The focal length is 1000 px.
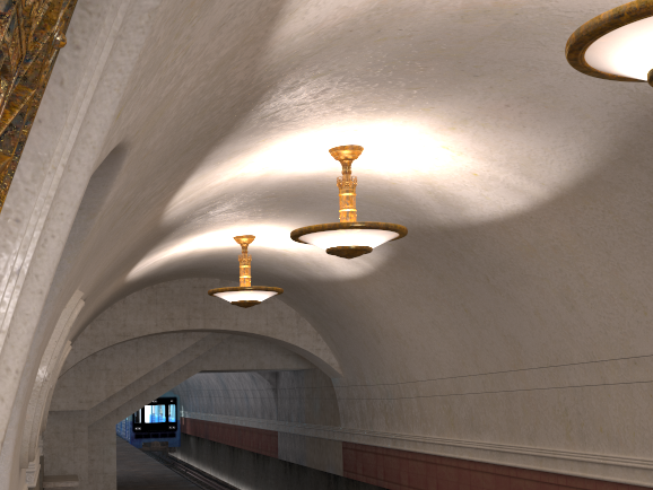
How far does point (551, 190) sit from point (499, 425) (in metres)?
4.61

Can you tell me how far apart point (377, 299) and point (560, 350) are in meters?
4.24

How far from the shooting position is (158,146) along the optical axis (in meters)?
4.77

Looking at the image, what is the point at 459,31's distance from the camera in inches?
236

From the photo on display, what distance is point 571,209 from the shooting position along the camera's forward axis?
28.4 feet

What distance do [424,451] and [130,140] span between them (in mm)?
11803

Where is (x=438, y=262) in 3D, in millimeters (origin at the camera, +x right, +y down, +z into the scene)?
(1289, 207, 11638)

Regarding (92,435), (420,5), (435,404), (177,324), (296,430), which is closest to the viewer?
(420,5)

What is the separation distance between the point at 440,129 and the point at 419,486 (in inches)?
326

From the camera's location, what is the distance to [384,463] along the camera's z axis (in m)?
16.6

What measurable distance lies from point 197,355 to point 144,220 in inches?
460

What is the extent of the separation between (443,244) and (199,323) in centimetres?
771

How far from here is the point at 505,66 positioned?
6651mm

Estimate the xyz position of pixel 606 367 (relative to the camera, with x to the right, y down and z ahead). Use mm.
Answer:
(2690, 1187, 9770)

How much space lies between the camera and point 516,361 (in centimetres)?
1152

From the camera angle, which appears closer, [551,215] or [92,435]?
[551,215]

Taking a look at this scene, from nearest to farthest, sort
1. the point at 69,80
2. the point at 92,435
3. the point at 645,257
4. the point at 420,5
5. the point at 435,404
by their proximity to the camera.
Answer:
the point at 69,80, the point at 420,5, the point at 645,257, the point at 435,404, the point at 92,435

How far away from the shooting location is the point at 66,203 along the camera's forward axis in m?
1.32

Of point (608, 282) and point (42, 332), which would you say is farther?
point (608, 282)

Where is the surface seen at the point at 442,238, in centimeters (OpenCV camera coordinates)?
(125, -6, 1095)

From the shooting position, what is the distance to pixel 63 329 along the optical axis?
20.2 feet

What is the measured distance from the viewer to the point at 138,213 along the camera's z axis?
7.04m

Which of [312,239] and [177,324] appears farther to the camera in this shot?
[177,324]
